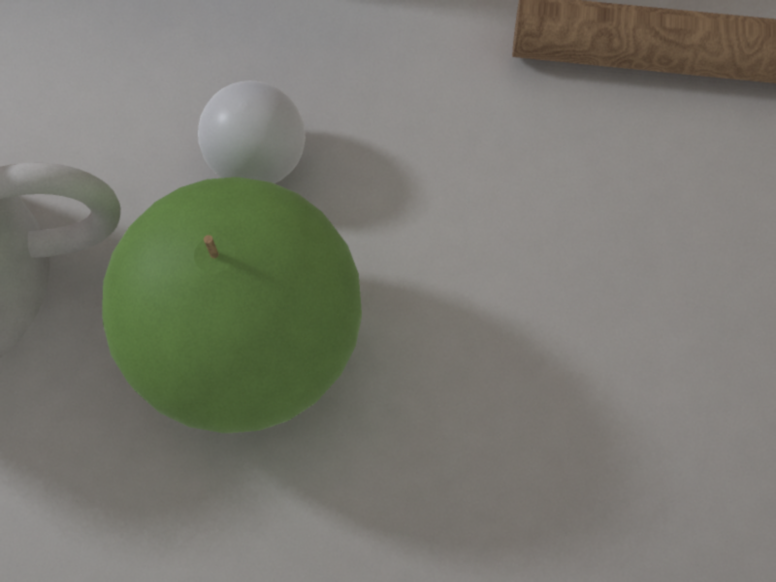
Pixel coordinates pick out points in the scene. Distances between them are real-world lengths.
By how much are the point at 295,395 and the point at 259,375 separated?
0.017 meters

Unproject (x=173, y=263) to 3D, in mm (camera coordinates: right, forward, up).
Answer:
(-62, 280, 8)

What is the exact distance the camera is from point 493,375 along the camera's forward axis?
34.5 cm

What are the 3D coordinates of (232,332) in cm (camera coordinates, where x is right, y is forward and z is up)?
(-4.5, 27.5, -1.2)

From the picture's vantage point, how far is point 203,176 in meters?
0.378

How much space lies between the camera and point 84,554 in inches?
12.64

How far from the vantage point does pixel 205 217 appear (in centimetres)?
28.6

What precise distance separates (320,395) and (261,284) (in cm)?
4.7

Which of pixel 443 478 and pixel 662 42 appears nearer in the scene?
pixel 443 478

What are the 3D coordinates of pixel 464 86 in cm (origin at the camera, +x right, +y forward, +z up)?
(3.1, 39.3, 8.3)

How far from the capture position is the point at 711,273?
360 mm

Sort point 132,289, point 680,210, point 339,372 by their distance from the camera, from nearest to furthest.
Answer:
point 132,289 < point 339,372 < point 680,210

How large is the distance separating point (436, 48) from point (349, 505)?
192 millimetres

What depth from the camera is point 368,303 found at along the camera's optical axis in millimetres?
356

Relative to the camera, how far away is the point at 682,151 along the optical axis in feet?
1.249

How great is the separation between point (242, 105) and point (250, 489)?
135mm

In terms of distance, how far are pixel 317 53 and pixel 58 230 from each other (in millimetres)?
130

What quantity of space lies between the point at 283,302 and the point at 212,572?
0.102 metres

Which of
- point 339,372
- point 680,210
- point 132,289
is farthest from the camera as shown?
point 680,210

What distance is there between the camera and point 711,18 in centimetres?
37.4

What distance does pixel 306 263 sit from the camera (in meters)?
0.286

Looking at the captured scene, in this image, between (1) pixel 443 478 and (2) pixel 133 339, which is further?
(1) pixel 443 478
